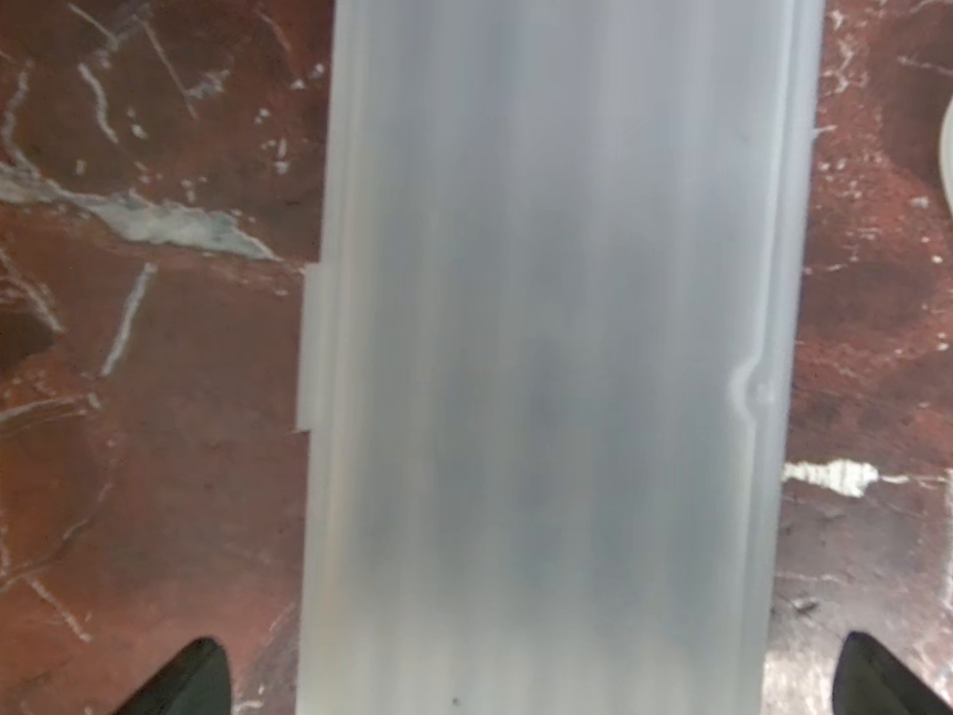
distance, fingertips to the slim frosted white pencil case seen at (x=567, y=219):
6.3 centimeters.
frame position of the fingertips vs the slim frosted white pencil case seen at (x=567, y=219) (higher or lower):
Lower.
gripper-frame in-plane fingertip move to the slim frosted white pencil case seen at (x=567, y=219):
Right by 0.6 centimeters; up by 5.0 centimeters.
